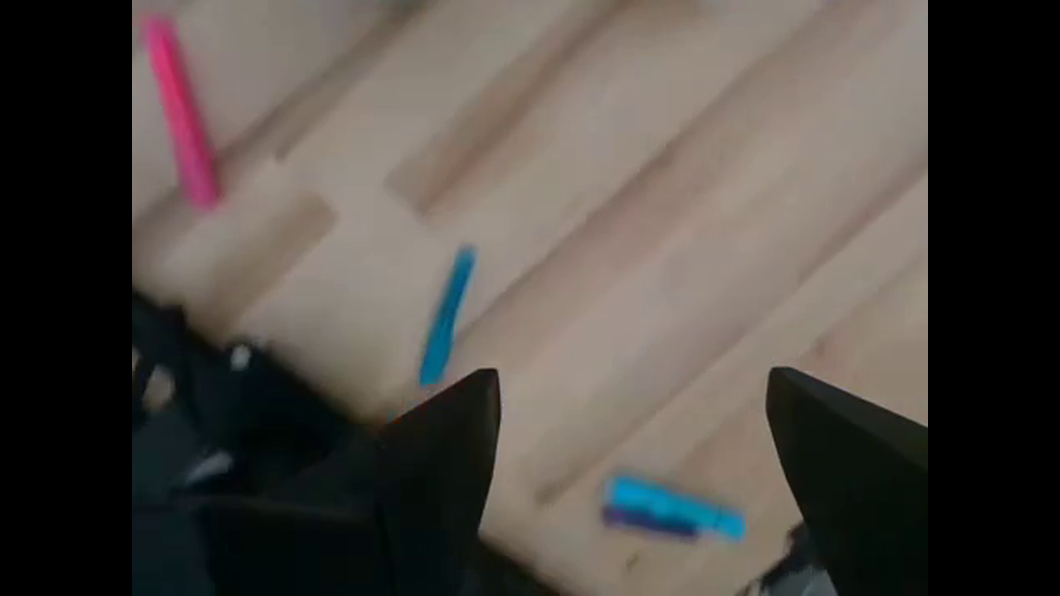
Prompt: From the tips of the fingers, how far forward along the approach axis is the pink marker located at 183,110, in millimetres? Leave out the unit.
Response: 176

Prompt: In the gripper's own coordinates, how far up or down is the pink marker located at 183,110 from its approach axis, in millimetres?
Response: up: 56

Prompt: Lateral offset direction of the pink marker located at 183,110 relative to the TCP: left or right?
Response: left

